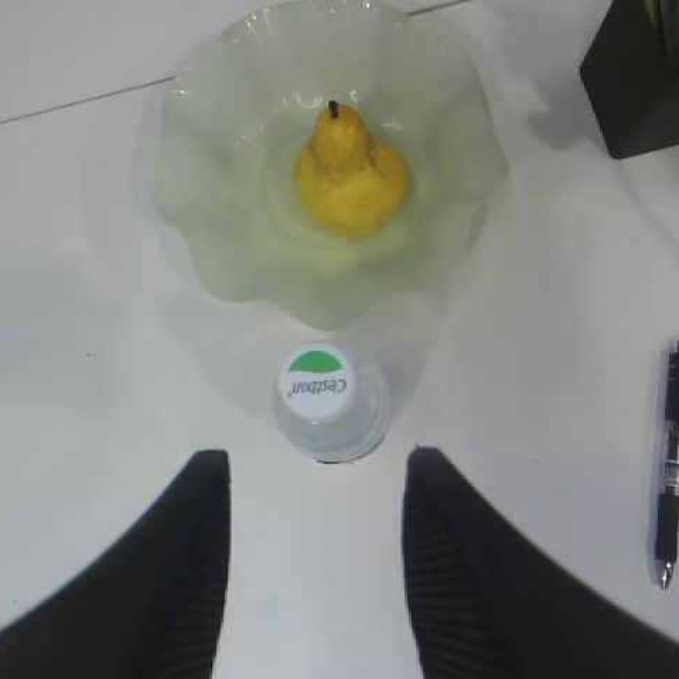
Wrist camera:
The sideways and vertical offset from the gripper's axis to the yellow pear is 24 mm to the right and 4 mm up.
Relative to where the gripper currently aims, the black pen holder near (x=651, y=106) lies 196 mm to the right and 40 mm up.
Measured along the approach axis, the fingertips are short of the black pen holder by 320 mm.
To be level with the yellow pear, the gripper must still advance 316 mm.
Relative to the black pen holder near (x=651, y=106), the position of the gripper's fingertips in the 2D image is lower.
